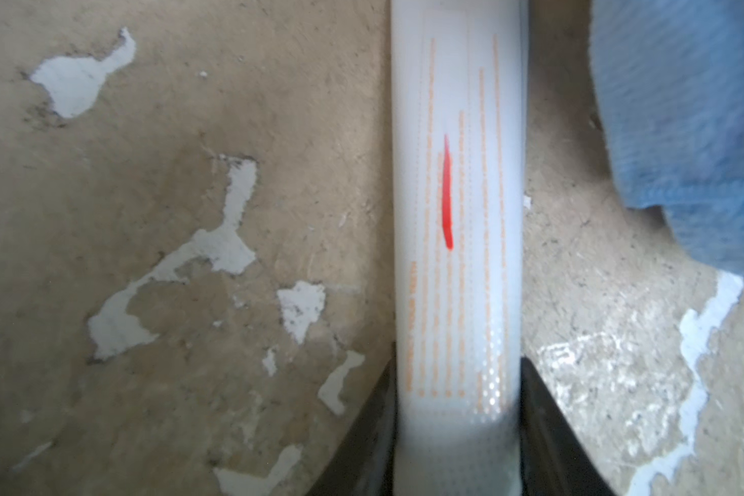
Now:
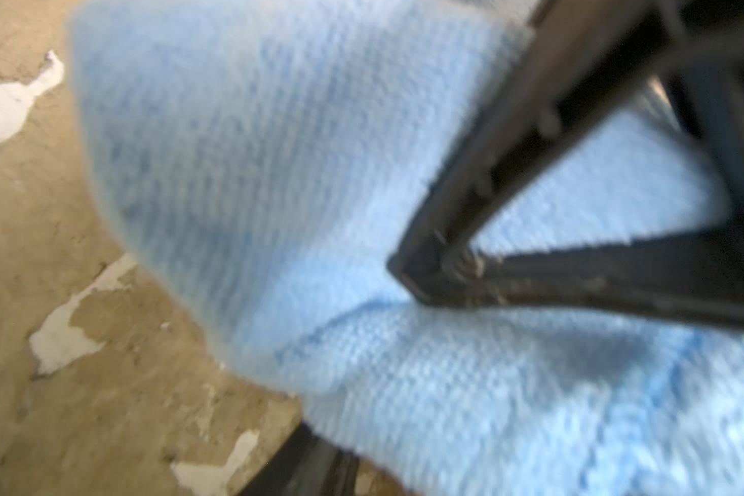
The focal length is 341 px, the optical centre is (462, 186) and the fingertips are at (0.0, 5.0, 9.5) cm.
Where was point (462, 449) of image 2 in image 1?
out of view
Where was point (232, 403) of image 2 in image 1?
[278, 413]
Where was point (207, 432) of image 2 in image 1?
[251, 440]
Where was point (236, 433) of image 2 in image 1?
[280, 446]
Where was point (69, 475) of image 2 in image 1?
[117, 465]
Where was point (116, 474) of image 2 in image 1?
[162, 471]
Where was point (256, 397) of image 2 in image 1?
[301, 410]
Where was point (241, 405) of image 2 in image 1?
[287, 416]
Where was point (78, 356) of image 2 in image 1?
[132, 345]
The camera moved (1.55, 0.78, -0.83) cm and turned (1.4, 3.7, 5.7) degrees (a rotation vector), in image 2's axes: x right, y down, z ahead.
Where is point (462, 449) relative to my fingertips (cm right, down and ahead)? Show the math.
Same point in image 1: out of view, so can't triangulate
Depth by eye ~ 4.9 cm
Right of the camera ~ 0.0 cm
Down from the camera ~ 3.6 cm
Offset = (right, down, depth) - fingertips = (0.0, 3.6, 4.9) - (0.0, 5.0, 9.5) = (0.0, -1.4, -4.6) cm
Between the fingers? no
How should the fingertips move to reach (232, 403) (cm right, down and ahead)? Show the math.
Same point in image 1: (278, 413)
Lens distortion: small
With the camera's turn undone = (278, 413) rotated by (-1.4, -3.7, -5.7) degrees = (271, 453)
Disparity in y = 453 - 403 = 50 px
Pixels from centre = 453 - 186 = 267 px
Depth = (focal length * move down - pixels from centre * move ahead) / disparity = (341 * 0.78 - 267 * (-0.83)) / 50 = (265.98 - (-221.61)) / 50 = 487.59 / 50 = 9.8 cm
Right of the camera ~ -6.6 cm
Down from the camera ~ 5.8 cm
Offset = (right, down, depth) - fingertips = (-6.6, 5.8, 9.8) - (0.0, 5.0, 9.5) = (-6.6, 0.8, 0.3) cm
Between the fingers? no
